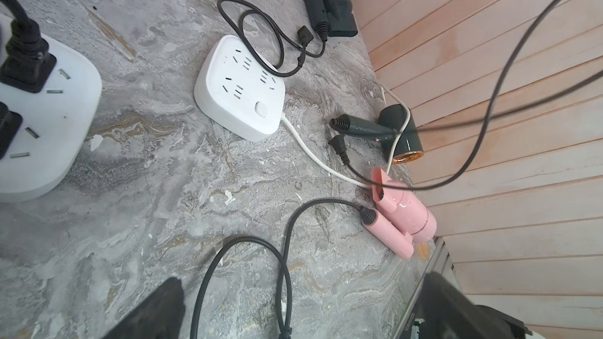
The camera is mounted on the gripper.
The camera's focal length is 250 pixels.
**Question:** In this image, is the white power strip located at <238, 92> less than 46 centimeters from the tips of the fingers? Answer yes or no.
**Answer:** Yes

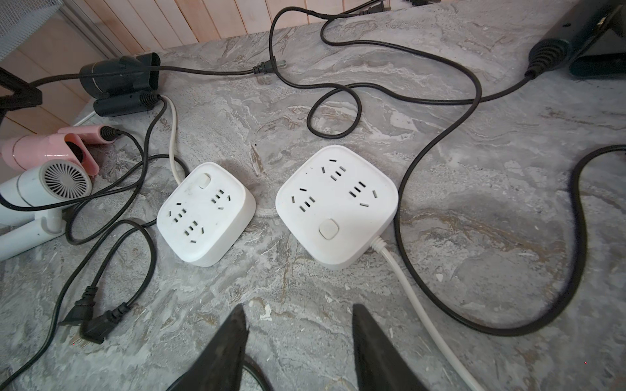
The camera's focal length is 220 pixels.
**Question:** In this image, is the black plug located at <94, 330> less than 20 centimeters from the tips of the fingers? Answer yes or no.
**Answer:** No

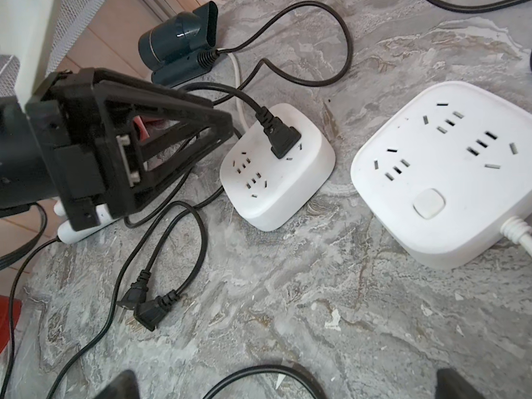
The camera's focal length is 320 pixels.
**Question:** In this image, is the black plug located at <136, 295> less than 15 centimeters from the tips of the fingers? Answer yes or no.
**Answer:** No

